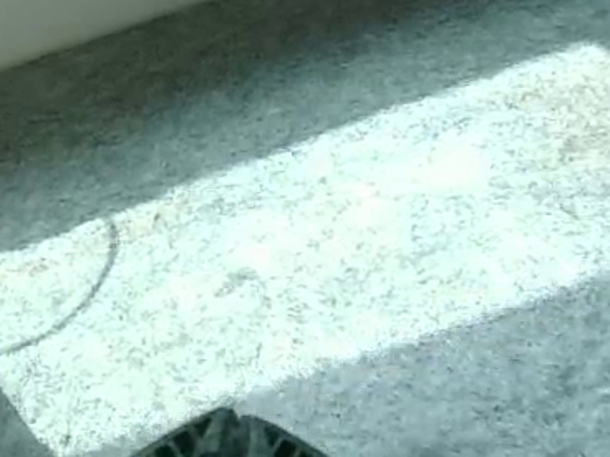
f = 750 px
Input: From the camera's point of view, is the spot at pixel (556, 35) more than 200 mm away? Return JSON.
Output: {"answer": true}
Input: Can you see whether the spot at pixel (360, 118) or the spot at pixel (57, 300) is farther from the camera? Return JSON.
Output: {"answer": "spot at pixel (360, 118)"}
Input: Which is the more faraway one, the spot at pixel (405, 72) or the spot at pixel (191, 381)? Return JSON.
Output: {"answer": "spot at pixel (405, 72)"}
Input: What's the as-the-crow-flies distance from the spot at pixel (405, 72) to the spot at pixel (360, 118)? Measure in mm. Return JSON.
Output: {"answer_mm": 38}
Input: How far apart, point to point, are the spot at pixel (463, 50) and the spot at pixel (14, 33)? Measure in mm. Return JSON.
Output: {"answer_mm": 241}
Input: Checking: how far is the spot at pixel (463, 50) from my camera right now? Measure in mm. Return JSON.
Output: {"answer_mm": 365}
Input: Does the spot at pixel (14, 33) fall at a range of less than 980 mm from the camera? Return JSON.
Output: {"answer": true}
